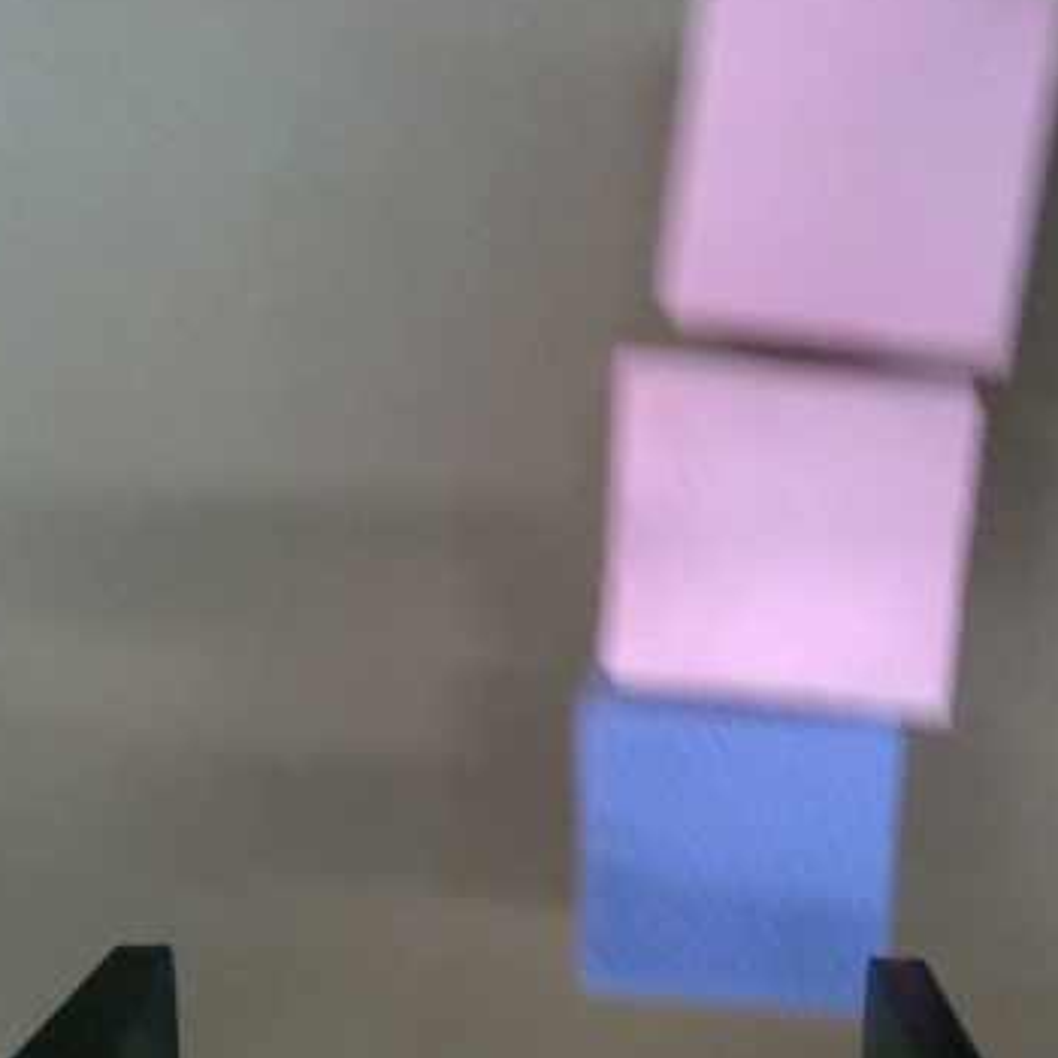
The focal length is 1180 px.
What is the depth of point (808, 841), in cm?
21.6
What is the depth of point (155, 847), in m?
0.301
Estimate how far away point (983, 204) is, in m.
0.192
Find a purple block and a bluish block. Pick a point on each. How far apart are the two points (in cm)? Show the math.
Purple block: at (866, 119), depth ~ 19.2 cm
Bluish block: at (739, 829), depth ~ 21.7 cm
Difference across the image ~ 12.3 cm
Depth difference = 21.7 - 19.2 = 2.5 cm
Total distance = sqrt(difference across the image**2 + depth difference**2) = sqrt(12.3**2 + 2.5**2) = 12.6 cm
